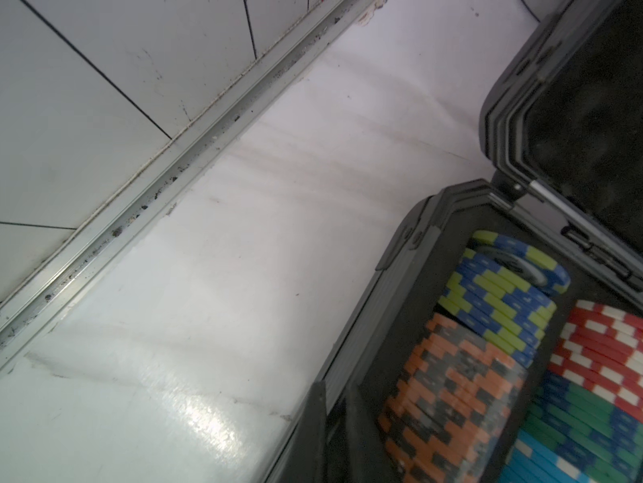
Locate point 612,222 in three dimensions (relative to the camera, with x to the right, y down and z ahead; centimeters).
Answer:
(10.6, -0.6, 9.6)

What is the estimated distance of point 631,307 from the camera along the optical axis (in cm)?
10.9

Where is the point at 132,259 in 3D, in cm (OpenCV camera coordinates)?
(-9.7, 0.9, 14.0)

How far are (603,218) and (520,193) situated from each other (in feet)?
0.096

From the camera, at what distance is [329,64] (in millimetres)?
155

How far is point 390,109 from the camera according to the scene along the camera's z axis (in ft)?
0.507

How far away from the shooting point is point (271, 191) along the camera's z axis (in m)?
0.146

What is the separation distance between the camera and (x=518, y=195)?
101 mm

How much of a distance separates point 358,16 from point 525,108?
0.382 feet

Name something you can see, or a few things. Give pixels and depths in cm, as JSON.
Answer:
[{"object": "orange chips", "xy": [446, 401], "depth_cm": 8.1}, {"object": "metal rail", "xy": [99, 242], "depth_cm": 14.1}]

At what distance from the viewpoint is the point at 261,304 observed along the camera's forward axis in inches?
5.56

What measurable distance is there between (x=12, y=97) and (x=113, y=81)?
3.6cm

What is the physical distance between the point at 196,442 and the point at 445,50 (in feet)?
0.796

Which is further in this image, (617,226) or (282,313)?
(282,313)

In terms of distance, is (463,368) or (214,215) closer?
(463,368)

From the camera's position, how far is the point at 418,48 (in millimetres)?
158

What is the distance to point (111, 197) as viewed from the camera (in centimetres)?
14.7
